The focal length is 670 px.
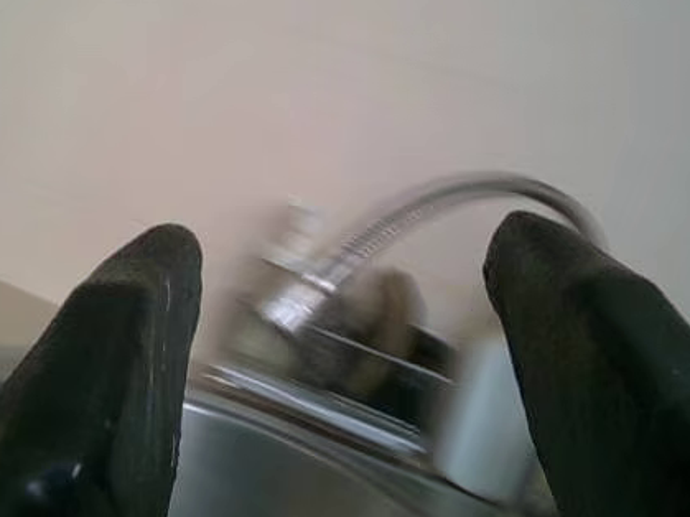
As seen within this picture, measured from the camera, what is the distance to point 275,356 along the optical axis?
23.32 inches

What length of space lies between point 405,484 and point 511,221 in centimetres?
45.9

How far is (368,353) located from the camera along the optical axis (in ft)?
1.832

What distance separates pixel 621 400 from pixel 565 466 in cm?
1.6

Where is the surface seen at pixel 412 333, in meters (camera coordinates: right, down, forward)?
(0.053, 0.059, 0.552)

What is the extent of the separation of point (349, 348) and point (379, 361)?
0.026 m

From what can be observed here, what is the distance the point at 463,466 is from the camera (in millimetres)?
557

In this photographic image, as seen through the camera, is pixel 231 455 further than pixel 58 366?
Yes

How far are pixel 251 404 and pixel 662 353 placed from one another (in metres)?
0.517

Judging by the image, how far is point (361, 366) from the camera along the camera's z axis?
562 millimetres

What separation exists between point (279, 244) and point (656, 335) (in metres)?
0.538

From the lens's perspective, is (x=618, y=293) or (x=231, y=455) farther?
(x=231, y=455)

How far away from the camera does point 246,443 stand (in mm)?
526

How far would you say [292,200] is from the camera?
0.628 m

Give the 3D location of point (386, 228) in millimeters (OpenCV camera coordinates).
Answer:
(25, -19, 414)

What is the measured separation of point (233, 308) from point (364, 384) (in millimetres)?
149

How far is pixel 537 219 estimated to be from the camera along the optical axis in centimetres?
10.3

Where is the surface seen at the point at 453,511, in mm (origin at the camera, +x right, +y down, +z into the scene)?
(78, 183, 513)

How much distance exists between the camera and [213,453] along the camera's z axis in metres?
0.521

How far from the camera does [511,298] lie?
0.099 meters
